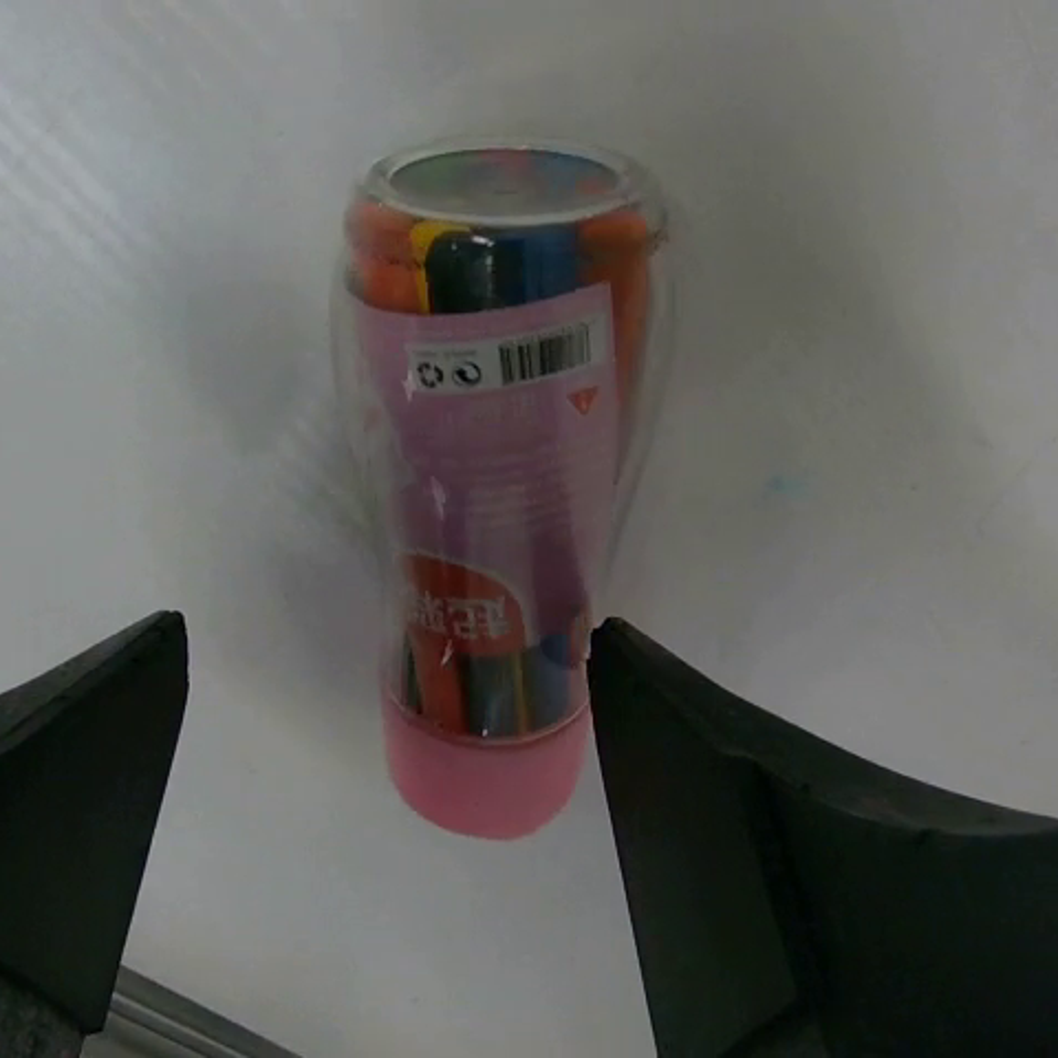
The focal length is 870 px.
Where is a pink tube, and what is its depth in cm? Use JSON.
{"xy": [499, 486], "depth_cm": 12.4}
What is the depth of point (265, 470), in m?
0.171
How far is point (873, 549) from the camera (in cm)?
17.5
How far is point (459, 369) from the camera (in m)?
0.114
